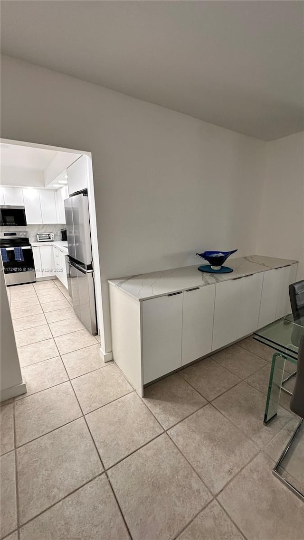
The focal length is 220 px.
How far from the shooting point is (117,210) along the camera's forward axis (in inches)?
80.8

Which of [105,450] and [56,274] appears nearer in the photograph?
[105,450]

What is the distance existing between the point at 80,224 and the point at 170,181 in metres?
1.12

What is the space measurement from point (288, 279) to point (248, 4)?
273 centimetres

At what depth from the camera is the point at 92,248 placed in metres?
2.35

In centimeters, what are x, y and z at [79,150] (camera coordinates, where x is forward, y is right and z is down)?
(178, -59, -97)

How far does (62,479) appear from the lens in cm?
129

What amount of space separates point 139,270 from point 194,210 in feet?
3.23

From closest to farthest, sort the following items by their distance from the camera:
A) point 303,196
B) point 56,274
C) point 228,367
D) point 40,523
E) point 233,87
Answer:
1. point 40,523
2. point 233,87
3. point 228,367
4. point 303,196
5. point 56,274

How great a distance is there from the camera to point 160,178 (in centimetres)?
225

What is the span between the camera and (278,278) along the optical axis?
2801 millimetres

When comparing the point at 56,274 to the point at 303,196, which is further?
the point at 56,274

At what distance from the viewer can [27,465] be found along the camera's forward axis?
1.36m

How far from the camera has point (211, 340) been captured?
7.38ft

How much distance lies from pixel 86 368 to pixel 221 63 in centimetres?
278

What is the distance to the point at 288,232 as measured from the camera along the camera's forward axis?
3.08 meters

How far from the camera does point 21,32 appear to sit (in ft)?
4.08

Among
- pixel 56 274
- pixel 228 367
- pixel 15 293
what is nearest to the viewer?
pixel 228 367

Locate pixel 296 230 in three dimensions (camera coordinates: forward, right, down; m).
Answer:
(2.99, 1.98, -0.54)

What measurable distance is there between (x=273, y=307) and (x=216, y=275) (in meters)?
1.17

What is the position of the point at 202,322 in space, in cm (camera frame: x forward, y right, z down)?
(211, 49, 51)

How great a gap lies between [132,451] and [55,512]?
0.48 m

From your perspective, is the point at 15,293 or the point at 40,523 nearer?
the point at 40,523
